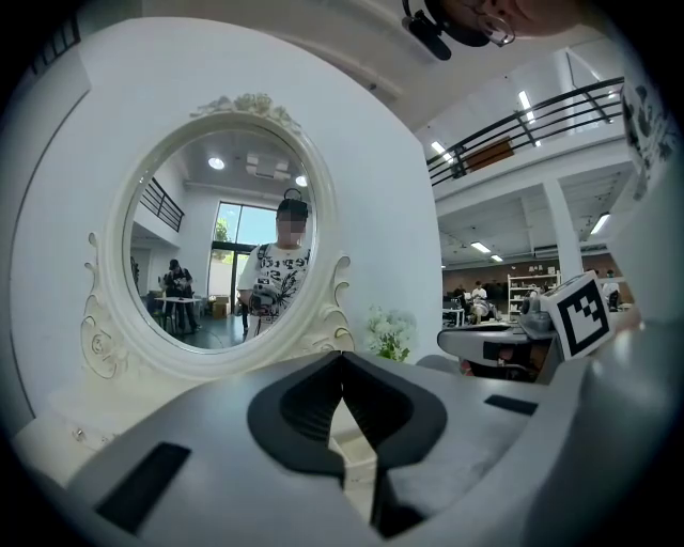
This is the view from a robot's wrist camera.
**Is point [430, 145] or point [234, 192] the nearer one?**
point [234, 192]

**From the camera, how far is point [402, 358] (inches)?**
about 13.8 inches

**So how far away from us is point [255, 162] in this picture (inches)?**
about 13.2 inches

**Taking depth into account, what's the distance between point [402, 358] and point [430, 145] (inches)?**
about 188.4 inches

**What depth does the camera see point [311, 190] at (inches)?**
about 14.8 inches

